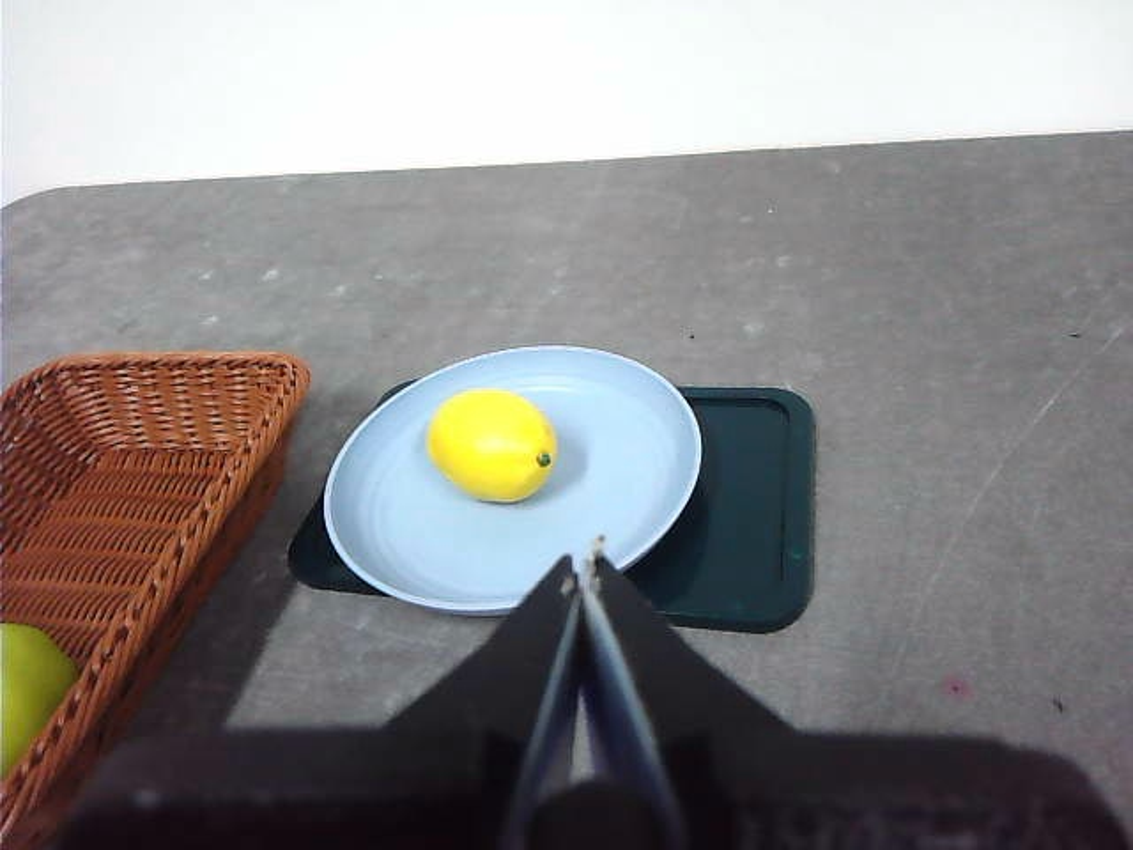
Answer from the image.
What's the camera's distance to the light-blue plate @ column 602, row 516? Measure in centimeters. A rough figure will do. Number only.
40
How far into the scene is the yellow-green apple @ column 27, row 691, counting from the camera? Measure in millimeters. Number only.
308
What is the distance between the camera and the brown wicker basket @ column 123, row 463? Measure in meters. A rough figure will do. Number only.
0.49
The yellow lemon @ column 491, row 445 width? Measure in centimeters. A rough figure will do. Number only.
6
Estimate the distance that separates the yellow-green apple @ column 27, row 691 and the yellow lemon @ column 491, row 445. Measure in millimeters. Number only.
210
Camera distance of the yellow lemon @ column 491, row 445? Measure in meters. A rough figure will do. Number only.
0.39
